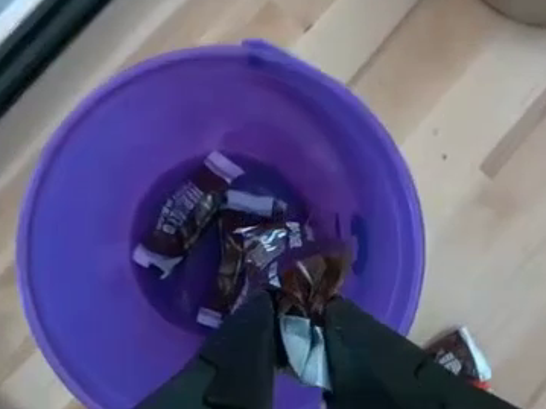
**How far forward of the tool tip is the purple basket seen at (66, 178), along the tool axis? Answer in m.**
0.084 m

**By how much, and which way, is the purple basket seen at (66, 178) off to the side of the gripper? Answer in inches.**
3.2 in left

